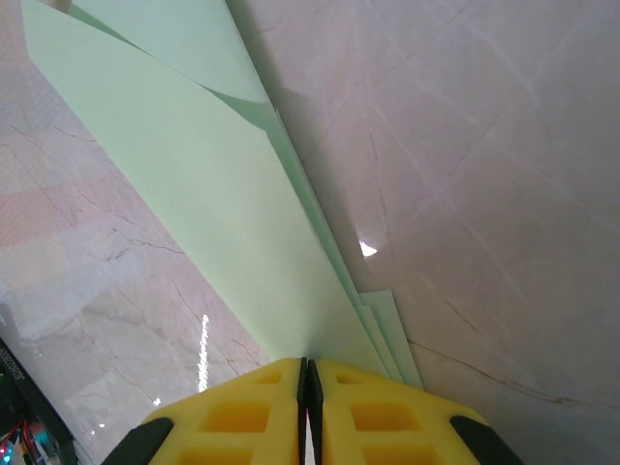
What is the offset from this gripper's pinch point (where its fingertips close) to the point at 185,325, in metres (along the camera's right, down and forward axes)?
(-0.042, -0.004, 0.034)

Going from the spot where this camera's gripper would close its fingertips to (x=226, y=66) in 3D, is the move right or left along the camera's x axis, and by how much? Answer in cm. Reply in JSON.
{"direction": "left", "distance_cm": 1.7}

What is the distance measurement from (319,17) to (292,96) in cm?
1.4

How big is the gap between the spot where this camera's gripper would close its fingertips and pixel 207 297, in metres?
0.040

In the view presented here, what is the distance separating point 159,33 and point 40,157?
0.109 meters

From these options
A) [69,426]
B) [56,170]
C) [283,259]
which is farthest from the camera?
[69,426]

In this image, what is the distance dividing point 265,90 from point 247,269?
4.2 centimetres

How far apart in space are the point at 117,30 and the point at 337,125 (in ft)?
0.224

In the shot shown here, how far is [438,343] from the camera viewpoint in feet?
0.227

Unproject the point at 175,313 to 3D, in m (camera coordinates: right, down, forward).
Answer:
(-0.044, 0.027, 0.128)

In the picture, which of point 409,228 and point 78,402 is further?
point 78,402

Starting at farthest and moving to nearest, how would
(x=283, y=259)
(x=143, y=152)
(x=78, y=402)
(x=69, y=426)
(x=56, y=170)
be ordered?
(x=69, y=426), (x=78, y=402), (x=56, y=170), (x=143, y=152), (x=283, y=259)

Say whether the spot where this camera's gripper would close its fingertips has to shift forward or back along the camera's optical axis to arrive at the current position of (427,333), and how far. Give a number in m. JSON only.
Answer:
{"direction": "back", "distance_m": 0.023}

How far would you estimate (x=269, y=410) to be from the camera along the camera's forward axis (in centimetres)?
6.7

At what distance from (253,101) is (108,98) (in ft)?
0.189

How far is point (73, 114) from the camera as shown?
0.128 meters

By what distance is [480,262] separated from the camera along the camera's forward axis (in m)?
0.060

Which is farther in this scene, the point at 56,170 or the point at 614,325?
the point at 56,170

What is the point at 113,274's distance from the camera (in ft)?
0.494

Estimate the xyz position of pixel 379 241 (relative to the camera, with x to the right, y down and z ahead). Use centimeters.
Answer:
(1.4, 0.1, 7.0)

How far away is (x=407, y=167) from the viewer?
6.2 cm

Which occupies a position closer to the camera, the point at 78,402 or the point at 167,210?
the point at 167,210

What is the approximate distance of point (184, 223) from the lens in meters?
0.104

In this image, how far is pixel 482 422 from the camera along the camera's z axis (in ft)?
0.200

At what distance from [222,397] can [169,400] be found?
0.104 metres

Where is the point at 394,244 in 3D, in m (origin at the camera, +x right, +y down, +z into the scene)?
(0.016, 0.002, 0.068)

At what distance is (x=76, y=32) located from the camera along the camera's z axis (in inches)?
4.35
